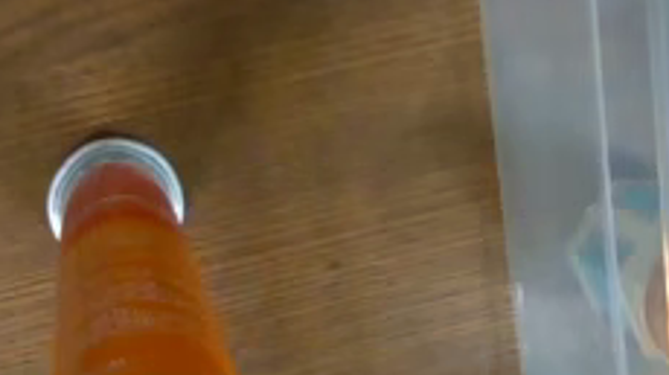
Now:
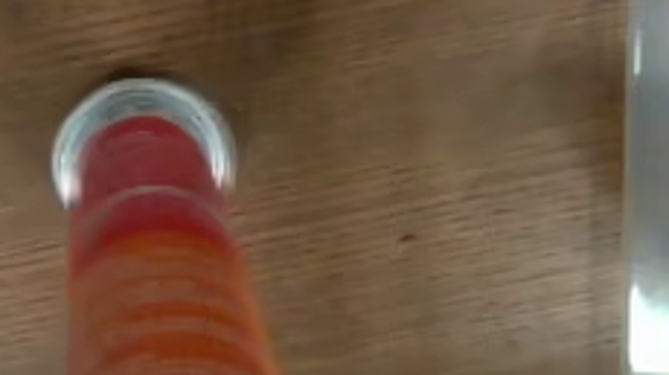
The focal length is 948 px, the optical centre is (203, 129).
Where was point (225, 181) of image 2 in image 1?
[181, 211]
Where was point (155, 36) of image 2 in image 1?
[126, 106]
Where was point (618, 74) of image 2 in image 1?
[486, 126]
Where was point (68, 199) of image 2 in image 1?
[61, 236]
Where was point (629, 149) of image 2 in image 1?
[504, 186]
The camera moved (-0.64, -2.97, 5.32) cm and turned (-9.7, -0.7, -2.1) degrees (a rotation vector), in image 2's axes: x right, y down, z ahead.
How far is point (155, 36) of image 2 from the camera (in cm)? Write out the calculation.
In image 1: (126, 106)
Lens distortion: small
With the camera's turn undone = (126, 106) rotated by (9.7, 0.7, 2.1) degrees = (140, -59)
Parallax in y = -59 - 36 = -95 px
Pixels from centre = -59 - 129 = -188 px
Depth = (focal length · move down - pixels from centre · move ahead) / parallax = (948 · (-2.97) - (-188) · 5.32) / (-95) = (-2815.56 - (-1000.16)) / (-95) = -1815.4 / (-95) = 19.1 cm
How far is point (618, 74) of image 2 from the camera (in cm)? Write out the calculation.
In image 1: (486, 126)
Lens distortion: small
With the camera's turn undone = (486, 126) rotated by (9.7, 0.7, 2.1) degrees = (506, -26)
Parallax in x = 506 - 618 = -112 px
Pixels from centre = 506 - 203 = 303 px
Depth = (focal length · move right - pixels from centre · move ahead) / parallax = (948 · (-0.64) - 303 · 5.32) / (-112) = (-606.72 - 1611.96) / (-112) = -2218.68 / (-112) = 19.8 cm
